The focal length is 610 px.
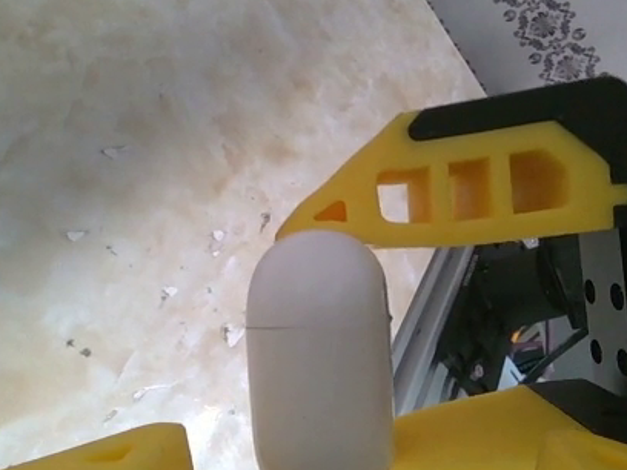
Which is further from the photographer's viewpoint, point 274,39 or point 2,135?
point 274,39

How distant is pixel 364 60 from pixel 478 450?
453mm

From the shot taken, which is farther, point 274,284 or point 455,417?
point 455,417

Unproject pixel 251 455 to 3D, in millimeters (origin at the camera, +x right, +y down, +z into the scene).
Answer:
(-32, 116, 321)

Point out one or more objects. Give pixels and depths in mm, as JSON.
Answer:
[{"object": "white charging case", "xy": [321, 378], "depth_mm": 86}]

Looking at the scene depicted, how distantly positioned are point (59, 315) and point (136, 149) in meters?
0.100

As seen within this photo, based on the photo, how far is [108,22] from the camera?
0.347 m

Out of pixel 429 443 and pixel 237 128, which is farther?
pixel 237 128

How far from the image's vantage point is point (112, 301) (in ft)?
0.975

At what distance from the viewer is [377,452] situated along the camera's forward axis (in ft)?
0.304

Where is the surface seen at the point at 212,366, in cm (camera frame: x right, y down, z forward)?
(-5.2, 6.9, 32.3)

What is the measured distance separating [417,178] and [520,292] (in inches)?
16.09

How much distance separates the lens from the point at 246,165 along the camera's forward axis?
1.263ft

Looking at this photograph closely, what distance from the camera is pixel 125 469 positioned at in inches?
3.08

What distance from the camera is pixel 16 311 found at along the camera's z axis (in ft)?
0.873

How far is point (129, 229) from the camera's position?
1.035 feet

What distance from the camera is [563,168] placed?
0.330ft
